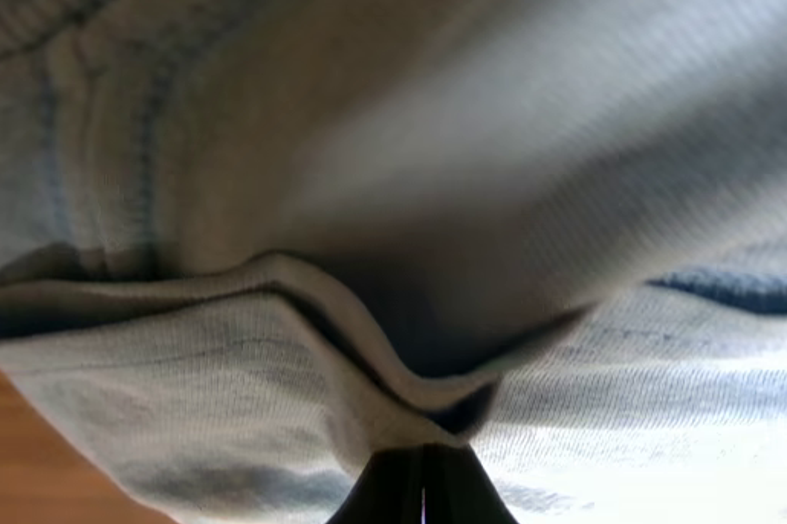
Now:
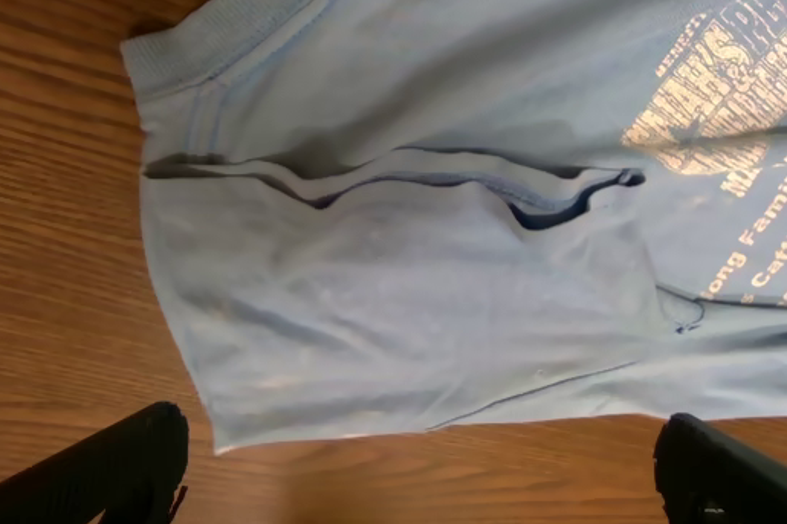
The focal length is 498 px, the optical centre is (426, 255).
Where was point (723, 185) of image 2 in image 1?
out of view
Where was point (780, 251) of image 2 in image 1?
out of view
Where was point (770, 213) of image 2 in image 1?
out of view
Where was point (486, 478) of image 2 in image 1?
out of view
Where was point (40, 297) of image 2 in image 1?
out of view
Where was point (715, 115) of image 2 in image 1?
out of view
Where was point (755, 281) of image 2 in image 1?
out of view
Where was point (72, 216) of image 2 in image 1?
out of view
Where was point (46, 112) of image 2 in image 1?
out of view
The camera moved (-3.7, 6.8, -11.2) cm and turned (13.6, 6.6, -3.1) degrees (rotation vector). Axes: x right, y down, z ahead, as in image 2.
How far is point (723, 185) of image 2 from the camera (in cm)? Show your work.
In image 1: out of view, so can't triangulate
Depth by eye ≈ 20.1 cm
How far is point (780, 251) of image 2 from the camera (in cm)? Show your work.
In image 1: out of view, so can't triangulate
Depth by eye ≈ 22.1 cm
